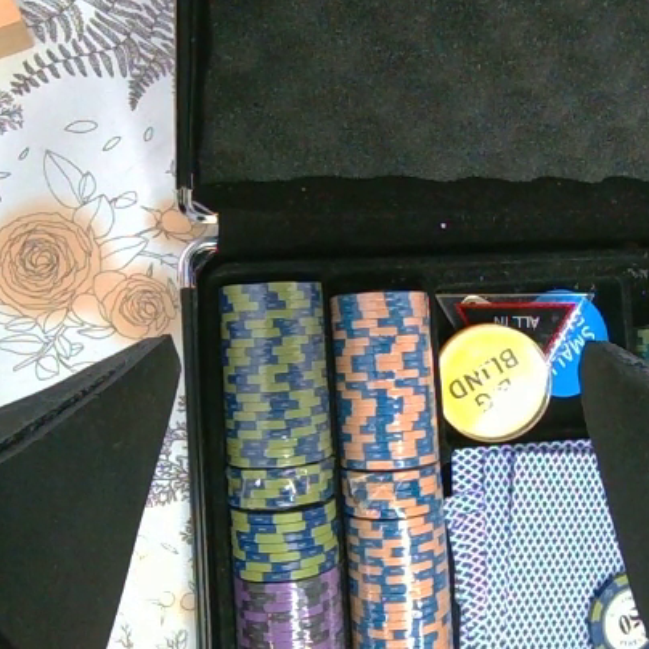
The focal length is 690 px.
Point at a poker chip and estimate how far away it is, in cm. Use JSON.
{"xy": [493, 363], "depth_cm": 29.8}
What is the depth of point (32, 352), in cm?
26.7
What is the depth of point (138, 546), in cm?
27.1
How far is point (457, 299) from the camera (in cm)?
30.7
